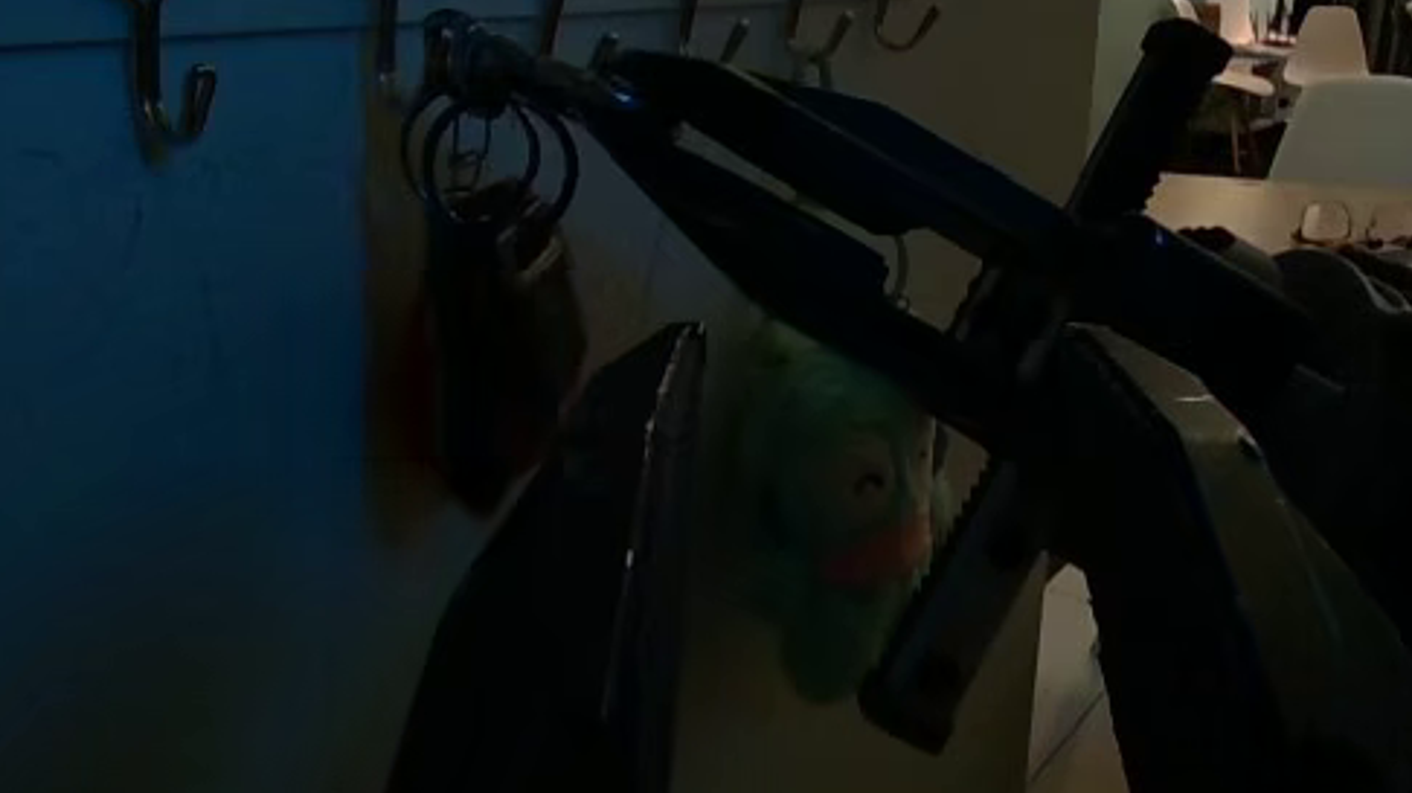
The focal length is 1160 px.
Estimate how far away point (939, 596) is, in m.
0.16
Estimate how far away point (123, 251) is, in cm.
18.2
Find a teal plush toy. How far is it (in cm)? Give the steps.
Pixel: (838, 457)
Edge pixels: (744, 514), (936, 507)
Size in the image = √((936 − 744)² + (514 − 507)²) = 192 px
Physical size ≈ 5.6 cm
Depth = focal length × physical size / size in the image = 1160 × 5.6 / 192 = 33.8 cm
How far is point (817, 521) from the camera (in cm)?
30.8
